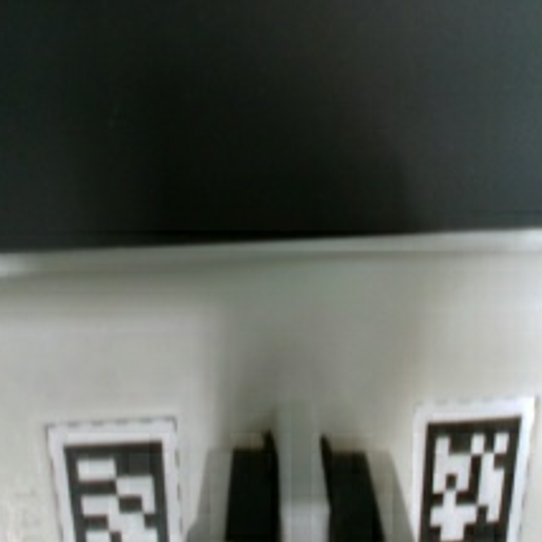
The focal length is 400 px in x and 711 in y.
which one is more distant point x=376, y=69 or point x=158, y=490
Tell me briefly. -> That would be point x=376, y=69.
Where along the depth axis is point x=264, y=393, counting from the camera? Give it in centimetres. Tell me briefly. -> Somewhere near 8.3 cm.
Tell me the distance from the camera to point x=485, y=419. Give it in centimetres. Tell me briefly. -> About 8.5 cm from the camera.
Estimate the camera's range to point x=173, y=383. Give it in centimetres. Tell me briefly. -> Roughly 8.2 cm from the viewpoint.
How far off is point x=89, y=495 from whoever took this picture? Give it in centimetres. Tell me briefly. -> Roughly 8.6 cm.
Estimate the distance that separates point x=264, y=393 and point x=158, y=490. Give it in centimetres. Tell me briefly. -> approx 2.6 cm
Compute the norm of the vector from point x=485, y=419 to point x=376, y=69. Give it in centimetres. Tell me briefly. -> That's roughly 5.5 cm.
